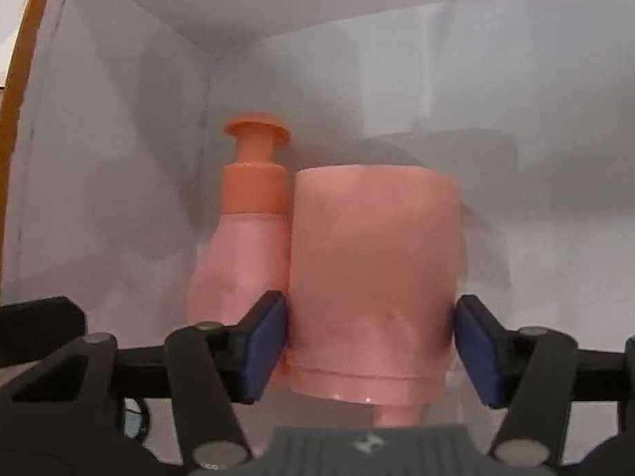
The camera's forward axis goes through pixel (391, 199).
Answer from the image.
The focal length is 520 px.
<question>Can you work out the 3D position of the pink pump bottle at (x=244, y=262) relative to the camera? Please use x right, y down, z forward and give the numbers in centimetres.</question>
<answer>[-4.5, 2.8, 17.8]</answer>
